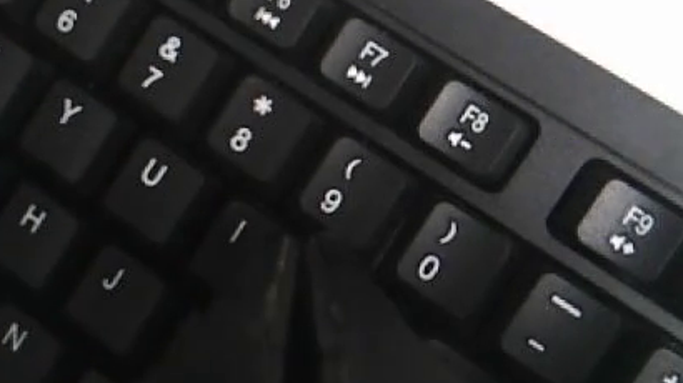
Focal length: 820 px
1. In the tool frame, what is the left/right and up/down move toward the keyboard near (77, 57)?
It's 1.5 in to the left and 1.2 in up.
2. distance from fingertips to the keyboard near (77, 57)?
About 2.5 in straight-line.
